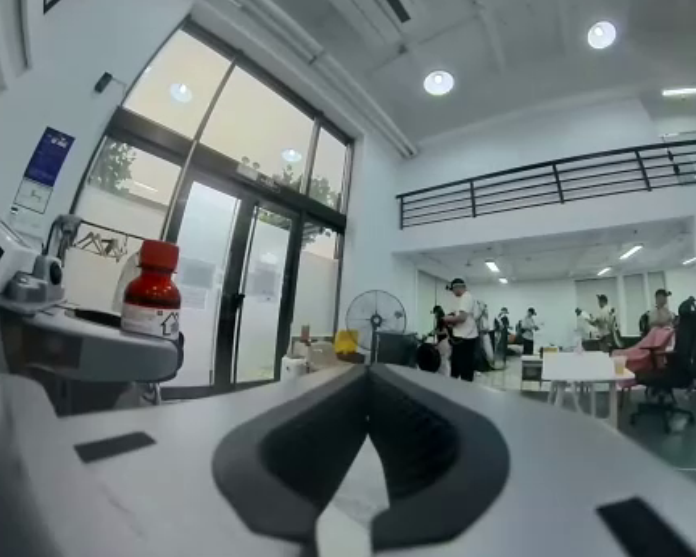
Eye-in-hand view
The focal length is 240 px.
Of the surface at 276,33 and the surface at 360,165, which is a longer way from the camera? I'd go with the surface at 360,165.
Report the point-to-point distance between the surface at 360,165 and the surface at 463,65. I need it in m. Best guess: 2.65 metres.
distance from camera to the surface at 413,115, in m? Looks like 4.23 metres.
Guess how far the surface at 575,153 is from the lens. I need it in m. It's 2.66 metres away.
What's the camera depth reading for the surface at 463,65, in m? The camera is 2.96 metres from the surface at 463,65.
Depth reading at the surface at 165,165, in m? Approximately 2.08 metres.
